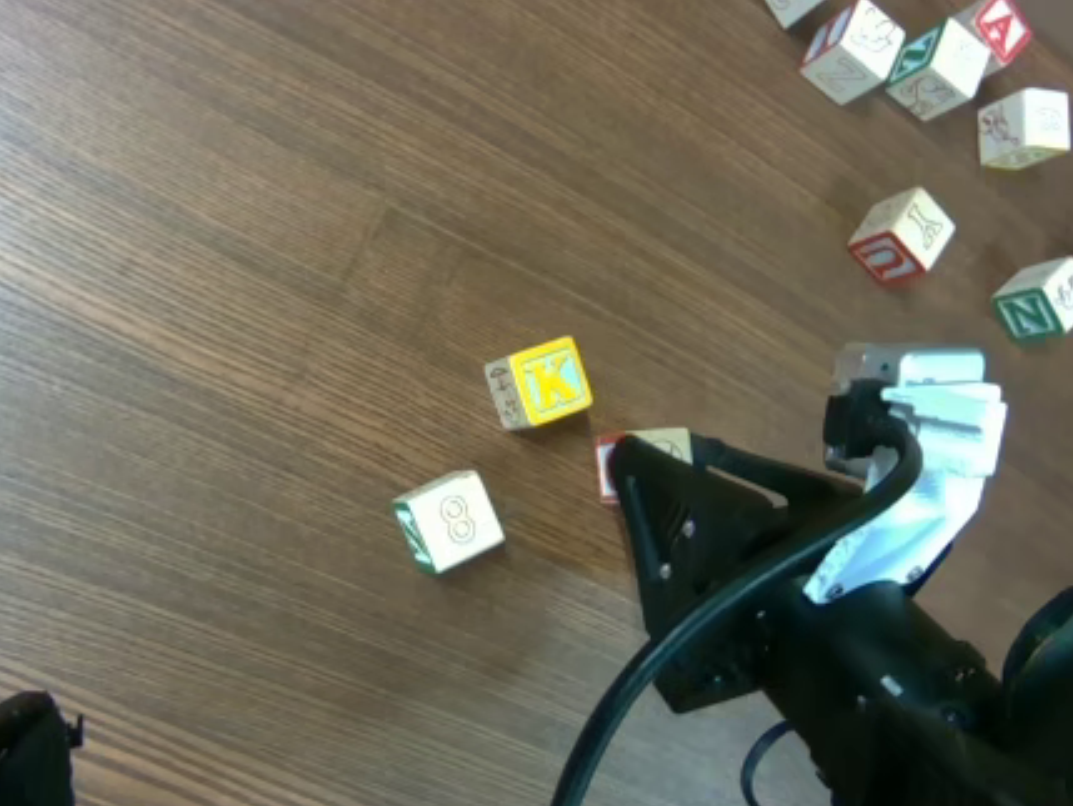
- How far does the baseball cube at column 901, row 236 lie from the point of view of this shot?
- Approximately 38 cm.
- How wide does the yellow cube at column 541, row 389 measure?
- It measures about 4 cm.
